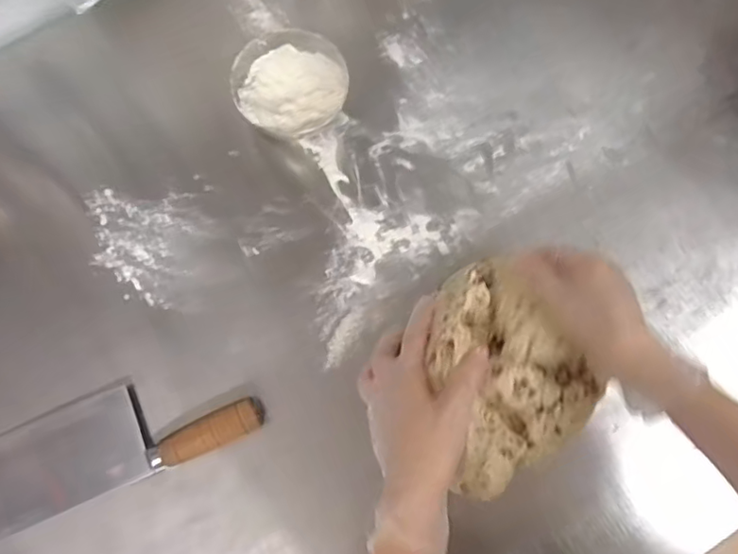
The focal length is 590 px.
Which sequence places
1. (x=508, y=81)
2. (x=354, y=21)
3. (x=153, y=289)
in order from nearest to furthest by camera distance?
1. (x=153, y=289)
2. (x=508, y=81)
3. (x=354, y=21)

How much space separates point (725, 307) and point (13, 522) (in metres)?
0.689

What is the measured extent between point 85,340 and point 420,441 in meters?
0.347

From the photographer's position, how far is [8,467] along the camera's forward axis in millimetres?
528

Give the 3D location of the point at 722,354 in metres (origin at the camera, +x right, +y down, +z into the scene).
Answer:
(0.334, 0.073, 0.554)

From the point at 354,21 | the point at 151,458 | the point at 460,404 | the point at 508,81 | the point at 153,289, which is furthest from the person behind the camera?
the point at 354,21

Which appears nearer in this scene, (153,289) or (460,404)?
(460,404)

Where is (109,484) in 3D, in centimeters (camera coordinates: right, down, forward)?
(-23.5, 18.7, 53.0)

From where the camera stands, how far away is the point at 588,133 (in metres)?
0.617

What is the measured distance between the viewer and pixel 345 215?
1.936 feet

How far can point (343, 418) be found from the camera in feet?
1.808

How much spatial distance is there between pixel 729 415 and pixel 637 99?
0.375m

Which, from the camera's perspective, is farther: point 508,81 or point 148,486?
point 508,81

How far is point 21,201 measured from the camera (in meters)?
0.726

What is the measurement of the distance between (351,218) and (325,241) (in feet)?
0.116

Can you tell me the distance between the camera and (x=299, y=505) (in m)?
0.532

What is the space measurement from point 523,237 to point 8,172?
61.2 cm

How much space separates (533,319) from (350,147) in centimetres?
26.6

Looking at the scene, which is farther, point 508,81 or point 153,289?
point 508,81

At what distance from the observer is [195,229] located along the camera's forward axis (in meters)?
0.584

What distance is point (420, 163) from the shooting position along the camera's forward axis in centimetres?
59.7

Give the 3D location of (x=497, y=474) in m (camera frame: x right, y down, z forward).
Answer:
(0.102, 0.156, 0.466)

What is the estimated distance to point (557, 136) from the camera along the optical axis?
0.616 m
